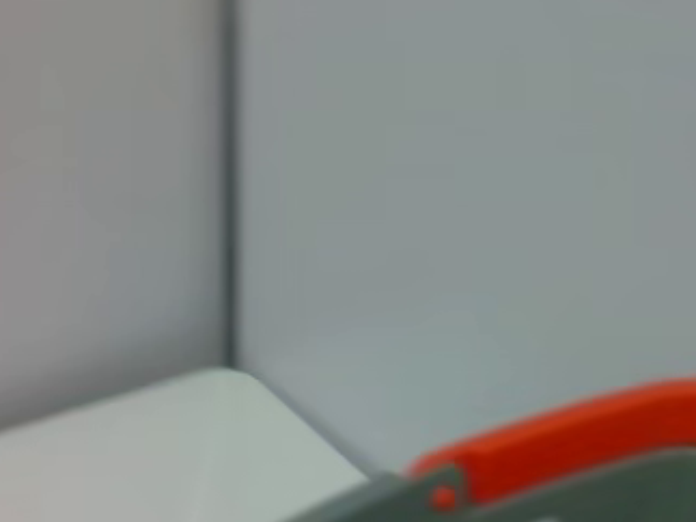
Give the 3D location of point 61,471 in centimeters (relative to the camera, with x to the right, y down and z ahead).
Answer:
(-15.2, 11.3, 71.0)

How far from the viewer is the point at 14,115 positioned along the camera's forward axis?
68.6 cm

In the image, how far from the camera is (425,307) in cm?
65.3

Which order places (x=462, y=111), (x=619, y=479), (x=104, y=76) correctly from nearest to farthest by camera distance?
(x=619, y=479)
(x=462, y=111)
(x=104, y=76)

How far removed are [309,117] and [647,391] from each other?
0.303 m

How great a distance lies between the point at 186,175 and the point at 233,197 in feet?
0.117

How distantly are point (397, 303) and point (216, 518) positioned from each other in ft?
0.479

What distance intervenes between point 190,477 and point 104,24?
0.785ft

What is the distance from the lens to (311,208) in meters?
0.718

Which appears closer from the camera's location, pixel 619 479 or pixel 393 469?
pixel 619 479

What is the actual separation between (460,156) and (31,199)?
0.792ft

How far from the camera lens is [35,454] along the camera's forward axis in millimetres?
723

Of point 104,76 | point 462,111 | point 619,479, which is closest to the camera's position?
point 619,479

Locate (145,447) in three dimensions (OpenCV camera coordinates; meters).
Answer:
(-0.112, 0.104, 0.731)

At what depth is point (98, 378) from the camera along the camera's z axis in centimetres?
78.2

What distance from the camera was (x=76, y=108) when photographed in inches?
27.71

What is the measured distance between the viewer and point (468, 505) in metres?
0.423

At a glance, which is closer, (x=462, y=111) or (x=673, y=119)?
(x=673, y=119)

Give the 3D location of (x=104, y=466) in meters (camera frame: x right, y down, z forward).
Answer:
(-0.131, 0.111, 0.714)

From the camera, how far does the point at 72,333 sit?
0.760m

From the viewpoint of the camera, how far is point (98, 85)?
704 mm

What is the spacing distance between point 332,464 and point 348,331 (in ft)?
0.251

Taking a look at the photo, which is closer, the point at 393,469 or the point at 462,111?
the point at 462,111
